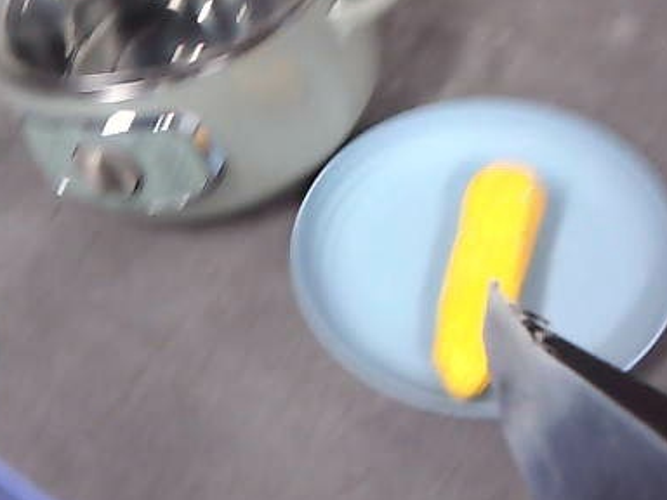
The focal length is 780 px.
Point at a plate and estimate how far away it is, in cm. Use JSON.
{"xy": [370, 263], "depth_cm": 45.0}
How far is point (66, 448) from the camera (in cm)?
43.2
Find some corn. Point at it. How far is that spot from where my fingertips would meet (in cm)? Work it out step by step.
Where the fingertips would meet: pixel (244, 323), depth ≈ 13.4 cm
Corn: pixel (488, 269), depth ≈ 39.4 cm
Ahead = object depth - fingertip depth = 39.4 - 13.4 = 26.0 cm
Right of the fingertips ≈ 12.3 cm
Down from the fingertips ≈ 2.3 cm
Straight-line distance = √(ahead² + right² + down²) = √(26.0² + 12.3² + 2.3²) = 28.9 cm
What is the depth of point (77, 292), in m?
0.496
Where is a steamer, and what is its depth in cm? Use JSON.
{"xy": [195, 21], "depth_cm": 56.0}
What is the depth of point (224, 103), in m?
0.407
